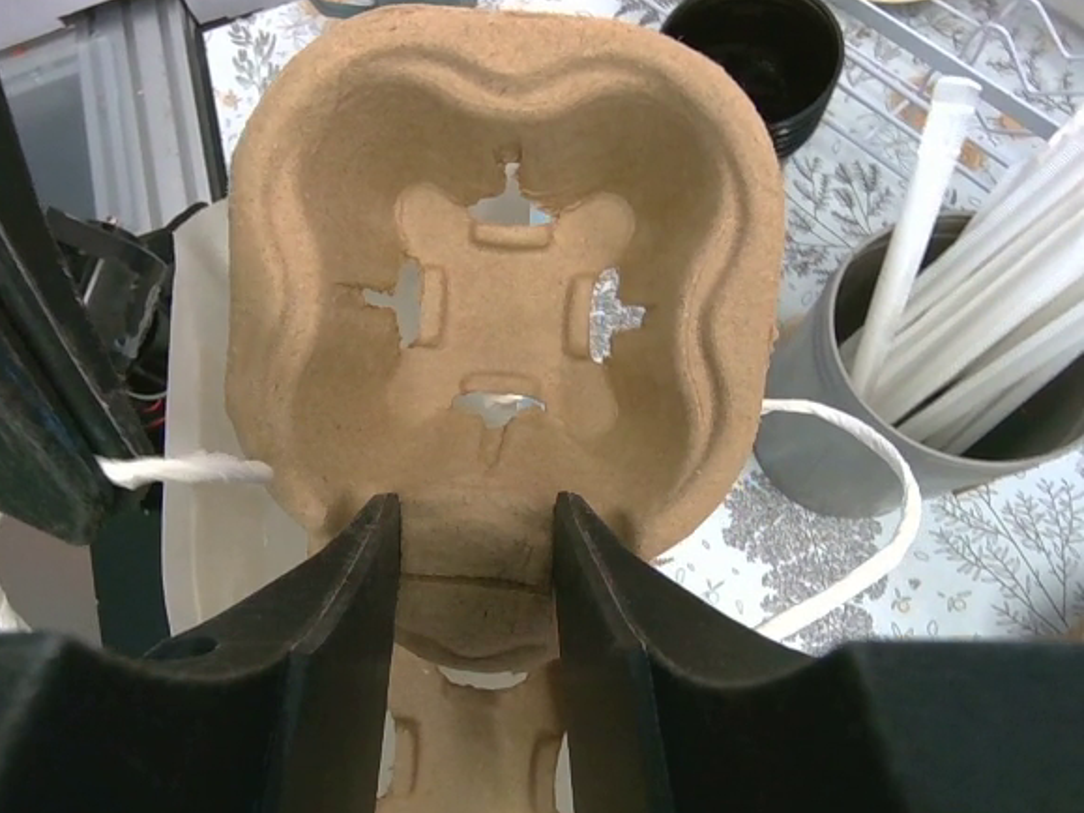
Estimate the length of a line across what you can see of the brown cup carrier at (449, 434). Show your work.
Actual size ~ 10.0 cm
Endpoints: (237, 430), (752, 440)
Size in pixels = sqrt((752 - 237)**2 + (440 - 430)**2) = 515 px
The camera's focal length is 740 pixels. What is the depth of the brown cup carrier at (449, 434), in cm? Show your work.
Depth = focal length * actual size / size in pixels = 740 * 10.0 / 515 = 14.4 cm
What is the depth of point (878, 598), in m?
0.40
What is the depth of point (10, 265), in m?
0.09
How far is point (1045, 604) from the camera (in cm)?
38.6
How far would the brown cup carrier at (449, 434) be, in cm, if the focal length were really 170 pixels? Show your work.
Depth = focal length * actual size / size in pixels = 170 * 10.0 / 515 = 3.3 cm
